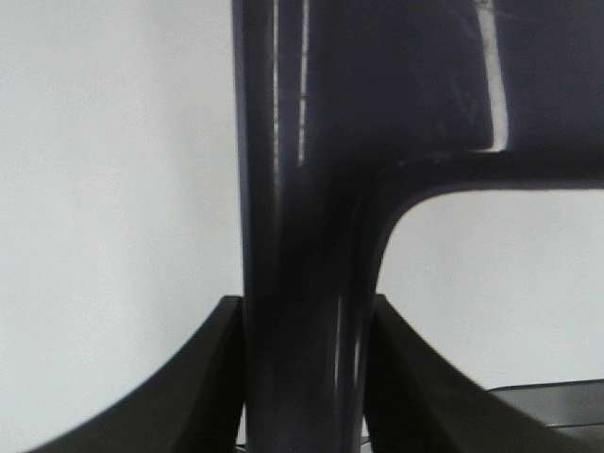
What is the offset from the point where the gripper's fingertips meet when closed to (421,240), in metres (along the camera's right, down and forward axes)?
(0.057, -0.015, 0.100)

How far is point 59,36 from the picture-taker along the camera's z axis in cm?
20.7

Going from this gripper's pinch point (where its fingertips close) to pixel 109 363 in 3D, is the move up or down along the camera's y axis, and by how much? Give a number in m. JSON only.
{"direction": "down", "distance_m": 0.057}

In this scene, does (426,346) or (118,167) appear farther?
(118,167)

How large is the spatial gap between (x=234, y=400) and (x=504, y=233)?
159mm

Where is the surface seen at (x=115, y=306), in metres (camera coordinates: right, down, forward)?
(-0.099, 0.054, 0.250)

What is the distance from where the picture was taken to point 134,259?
0.240 m

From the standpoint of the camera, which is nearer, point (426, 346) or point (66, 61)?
point (426, 346)

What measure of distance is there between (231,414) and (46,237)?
184mm

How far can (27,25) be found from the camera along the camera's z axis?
0.207 m

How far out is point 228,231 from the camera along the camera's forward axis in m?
0.229

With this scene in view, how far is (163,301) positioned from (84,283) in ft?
0.141

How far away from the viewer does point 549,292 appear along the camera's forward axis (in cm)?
22.3

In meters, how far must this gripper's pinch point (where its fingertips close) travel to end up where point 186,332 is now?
0.149

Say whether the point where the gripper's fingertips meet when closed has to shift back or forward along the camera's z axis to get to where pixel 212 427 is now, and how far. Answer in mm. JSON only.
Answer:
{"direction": "back", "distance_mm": 40}

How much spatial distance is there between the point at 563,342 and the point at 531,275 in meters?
0.042

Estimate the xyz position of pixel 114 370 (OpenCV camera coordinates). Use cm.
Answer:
(-10.4, 9.3, 26.4)

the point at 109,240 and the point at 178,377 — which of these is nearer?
the point at 178,377

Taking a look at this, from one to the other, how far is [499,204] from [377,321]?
13.5 centimetres

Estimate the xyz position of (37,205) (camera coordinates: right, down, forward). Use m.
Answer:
(-0.132, 0.000, 0.236)

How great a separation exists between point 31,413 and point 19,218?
0.128 m

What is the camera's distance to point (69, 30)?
0.676 ft

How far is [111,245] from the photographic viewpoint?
23.9 cm

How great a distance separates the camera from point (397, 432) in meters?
0.084

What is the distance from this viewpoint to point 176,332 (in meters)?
0.252
